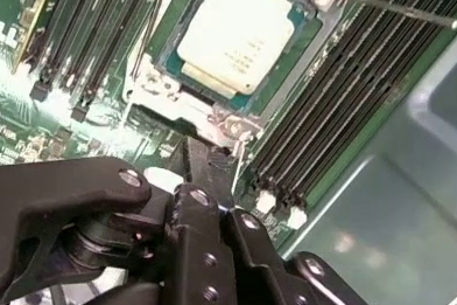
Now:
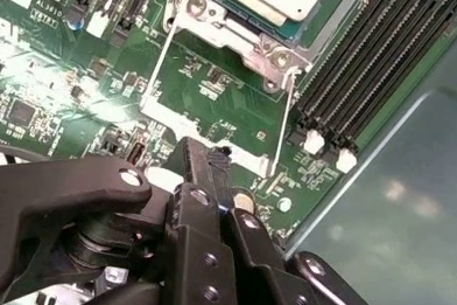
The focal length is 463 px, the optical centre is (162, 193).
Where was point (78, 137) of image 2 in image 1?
hidden
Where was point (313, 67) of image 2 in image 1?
[264, 133]
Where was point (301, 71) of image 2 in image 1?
[253, 137]
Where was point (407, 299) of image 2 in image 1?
out of view
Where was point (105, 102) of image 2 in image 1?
hidden
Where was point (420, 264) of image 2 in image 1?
out of view
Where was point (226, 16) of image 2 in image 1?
[181, 90]
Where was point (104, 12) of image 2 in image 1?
[66, 88]
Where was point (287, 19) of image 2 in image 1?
[237, 92]
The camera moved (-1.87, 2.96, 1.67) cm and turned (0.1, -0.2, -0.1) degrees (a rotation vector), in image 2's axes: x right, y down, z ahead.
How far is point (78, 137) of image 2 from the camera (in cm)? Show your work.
Same point in image 1: hidden, so can't triangulate
Depth ≈ 23.8 cm
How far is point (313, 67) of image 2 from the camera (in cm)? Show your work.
Same point in image 1: (264, 133)
Lens distortion: small
Corrected for the turn = (264, 133) rotated by (-0.1, 0.2, 0.1) degrees = (266, 134)
Disparity in y = 134 - 67 = 67 px
Pixels from centre = 134 - 193 = -59 px
Depth = (focal length · move down - pixels from centre · move ahead) / disparity = (463 · 2.96 - (-59) · 1.67) / 67 = (1370.48 - (-98.53)) / 67 = 1469.01 / 67 = 21.9 cm
